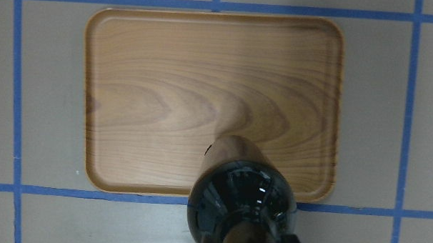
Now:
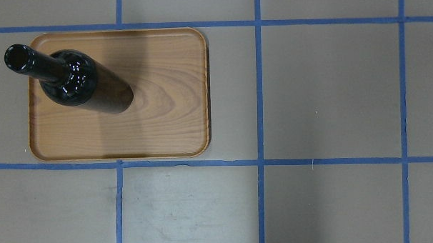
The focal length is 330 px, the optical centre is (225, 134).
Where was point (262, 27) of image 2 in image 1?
[423, 24]
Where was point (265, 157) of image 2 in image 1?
[404, 207]
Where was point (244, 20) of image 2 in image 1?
[399, 12]
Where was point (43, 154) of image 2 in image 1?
[105, 181]
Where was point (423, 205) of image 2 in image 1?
out of view
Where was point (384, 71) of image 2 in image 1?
out of view
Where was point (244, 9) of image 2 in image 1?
out of view
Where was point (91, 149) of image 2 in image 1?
[169, 178]
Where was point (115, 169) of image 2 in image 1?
hidden
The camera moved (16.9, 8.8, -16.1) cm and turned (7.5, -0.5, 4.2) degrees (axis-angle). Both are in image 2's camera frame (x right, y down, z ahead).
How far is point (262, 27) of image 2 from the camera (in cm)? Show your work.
Match in image 1: (423, 24)
Lens distortion: small
Without the rotation = (423, 24) rotated by (-7.5, 0.5, -4.2) degrees = (413, 56)
Parallax in x = 413 - 262 = 151 px
Pixels from centre = 413 - 225 = 188 px
Depth = (focal length · move right - pixels from centre · move ahead) / parallax = (330 · 16.9 - 188 · (-16.1)) / 151 = (5577 - (-3026.8)) / 151 = 8603.8 / 151 = 57.0 cm
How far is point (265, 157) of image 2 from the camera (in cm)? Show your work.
Match in image 1: (404, 207)
Lens distortion: small
Without the rotation = (404, 207) rotated by (-7.5, 0.5, -4.2) degrees = (421, 240)
Parallax in x = 421 - 265 = 156 px
Pixels from centre = 421 - 225 = 196 px
Depth = (focal length · move right - pixels from centre · move ahead) / parallax = (330 · 16.9 - 196 · (-16.1)) / 156 = (5577 - (-3155.6)) / 156 = 8732.6 / 156 = 56.0 cm
